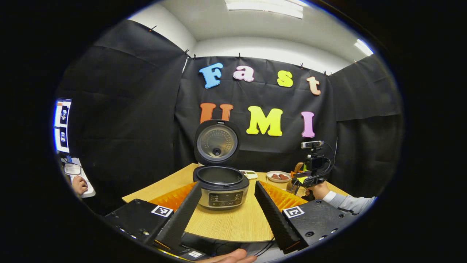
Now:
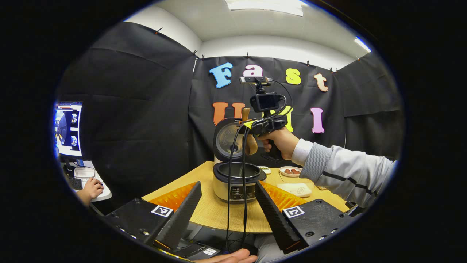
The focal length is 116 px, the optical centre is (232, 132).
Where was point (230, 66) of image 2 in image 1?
[221, 66]
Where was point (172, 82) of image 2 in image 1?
[160, 81]
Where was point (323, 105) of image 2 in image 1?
[314, 109]
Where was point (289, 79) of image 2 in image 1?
[280, 81]
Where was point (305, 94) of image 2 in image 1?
[297, 97]
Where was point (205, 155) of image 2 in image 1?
[191, 157]
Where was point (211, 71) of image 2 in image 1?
[201, 70]
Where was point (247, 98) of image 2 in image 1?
[236, 99]
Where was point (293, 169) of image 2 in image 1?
[281, 174]
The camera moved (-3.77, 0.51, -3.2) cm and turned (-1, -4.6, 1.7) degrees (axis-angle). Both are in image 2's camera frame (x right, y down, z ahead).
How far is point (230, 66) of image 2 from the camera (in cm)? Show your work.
Same point in image 1: (221, 66)
Lens distortion: too large to triangulate
Depth ≈ 110.3 cm
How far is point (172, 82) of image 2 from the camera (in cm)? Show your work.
Same point in image 1: (160, 81)
Lens distortion: too large to triangulate
Depth ≈ 87.4 cm
